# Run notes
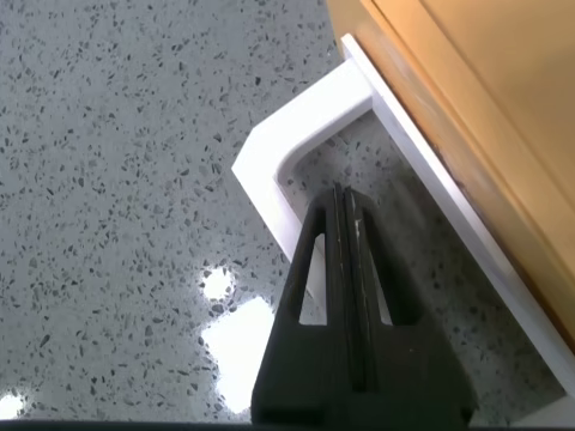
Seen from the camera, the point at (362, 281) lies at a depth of 8.7 cm.
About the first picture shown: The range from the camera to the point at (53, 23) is 20.2 cm.
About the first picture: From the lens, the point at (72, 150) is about 19.7 cm away.
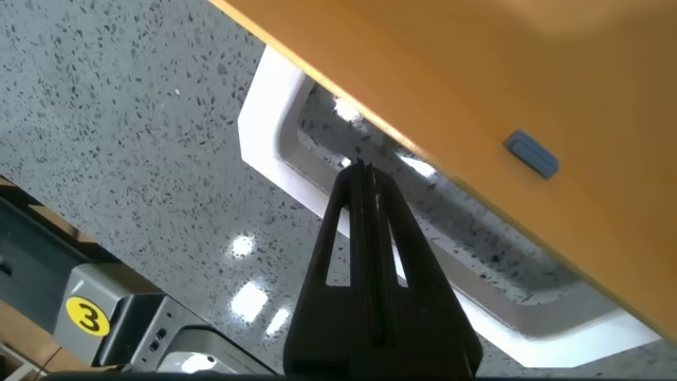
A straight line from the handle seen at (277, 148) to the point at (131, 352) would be 37.9 cm long.
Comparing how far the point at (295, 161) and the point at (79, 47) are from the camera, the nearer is the point at (295, 161).
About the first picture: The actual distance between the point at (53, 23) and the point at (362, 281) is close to 20.9 cm.
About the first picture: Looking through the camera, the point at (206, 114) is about 18.3 cm away.
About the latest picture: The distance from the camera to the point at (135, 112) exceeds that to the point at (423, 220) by 2.3 cm.
